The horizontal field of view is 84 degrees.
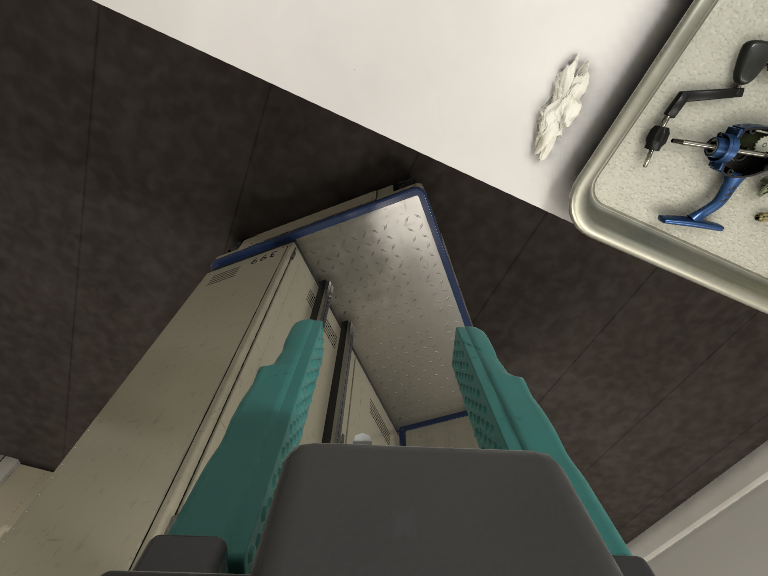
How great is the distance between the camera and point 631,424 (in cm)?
161.9

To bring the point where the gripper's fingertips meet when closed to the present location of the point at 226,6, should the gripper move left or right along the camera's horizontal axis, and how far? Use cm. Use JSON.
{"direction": "left", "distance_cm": 12.3}

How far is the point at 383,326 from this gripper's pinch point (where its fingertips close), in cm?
104.0

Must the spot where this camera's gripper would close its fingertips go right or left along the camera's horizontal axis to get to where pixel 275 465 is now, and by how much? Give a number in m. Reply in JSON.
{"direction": "left", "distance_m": 0.025}

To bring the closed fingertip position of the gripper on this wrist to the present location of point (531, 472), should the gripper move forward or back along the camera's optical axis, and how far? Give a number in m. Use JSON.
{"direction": "back", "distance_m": 0.122}

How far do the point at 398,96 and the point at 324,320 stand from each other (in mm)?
680

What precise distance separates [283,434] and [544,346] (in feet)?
4.785

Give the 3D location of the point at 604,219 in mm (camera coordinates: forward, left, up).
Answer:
(395, -205, 64)

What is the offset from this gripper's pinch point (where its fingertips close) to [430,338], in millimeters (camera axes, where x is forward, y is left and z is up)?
(1056, -132, -123)

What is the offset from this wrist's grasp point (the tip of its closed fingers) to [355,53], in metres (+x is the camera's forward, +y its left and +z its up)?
(0.175, 0.025, 0.210)

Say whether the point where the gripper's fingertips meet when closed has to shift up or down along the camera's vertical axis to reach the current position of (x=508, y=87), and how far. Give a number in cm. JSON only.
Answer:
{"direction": "up", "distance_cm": 18.8}

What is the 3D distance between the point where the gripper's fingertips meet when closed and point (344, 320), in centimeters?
103.7

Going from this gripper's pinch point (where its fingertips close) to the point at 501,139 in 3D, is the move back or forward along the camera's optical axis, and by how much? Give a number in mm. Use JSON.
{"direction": "forward", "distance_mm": 207}

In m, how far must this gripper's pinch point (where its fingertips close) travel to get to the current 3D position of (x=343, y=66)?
0.272

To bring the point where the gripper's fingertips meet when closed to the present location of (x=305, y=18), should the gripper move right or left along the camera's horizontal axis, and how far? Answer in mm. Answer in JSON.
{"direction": "left", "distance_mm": 63}

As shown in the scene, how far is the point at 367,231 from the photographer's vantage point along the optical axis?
1057 mm

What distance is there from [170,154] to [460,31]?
1021 mm

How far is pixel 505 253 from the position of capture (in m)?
1.259

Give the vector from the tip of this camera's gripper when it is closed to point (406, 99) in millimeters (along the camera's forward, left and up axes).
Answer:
(191, -17, 180)

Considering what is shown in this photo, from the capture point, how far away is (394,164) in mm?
1131
